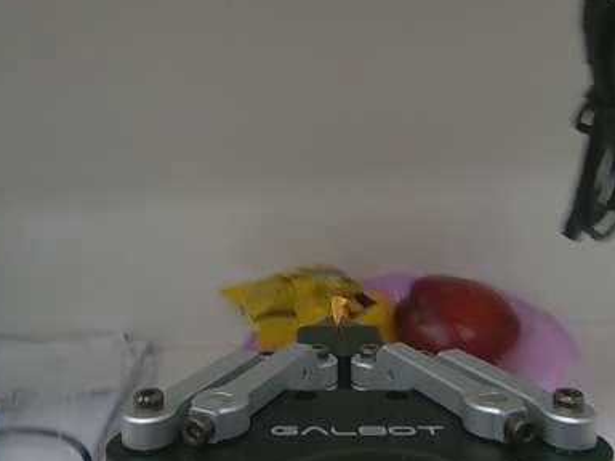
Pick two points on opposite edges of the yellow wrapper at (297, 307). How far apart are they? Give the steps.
Real size ≈ 10.2 cm
Opposite edges: (241, 313), (389, 299)
Apparent size = √((389 - 241)² + (313 - 299)²) = 149 px
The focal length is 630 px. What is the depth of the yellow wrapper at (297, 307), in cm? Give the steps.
Depth = focal length × real size / apparent size = 630 × 10.2 / 149 = 43.1 cm
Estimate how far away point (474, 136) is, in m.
0.50
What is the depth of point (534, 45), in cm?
48.1
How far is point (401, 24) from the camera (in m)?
0.48
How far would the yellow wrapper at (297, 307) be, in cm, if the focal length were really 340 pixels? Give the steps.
Depth = focal length × real size / apparent size = 340 × 10.2 / 149 = 23.3 cm
